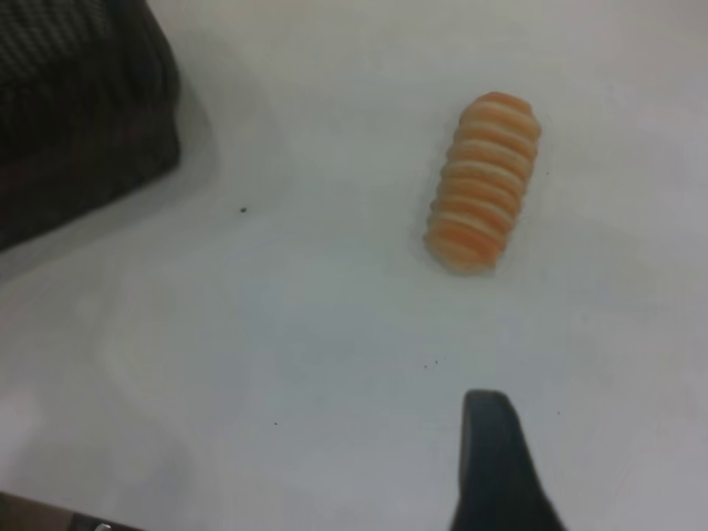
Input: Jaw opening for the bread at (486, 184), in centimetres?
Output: 6.2 cm
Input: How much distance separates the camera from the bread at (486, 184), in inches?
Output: 19.0 in
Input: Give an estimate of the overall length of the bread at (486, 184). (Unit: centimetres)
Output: 14.7 cm
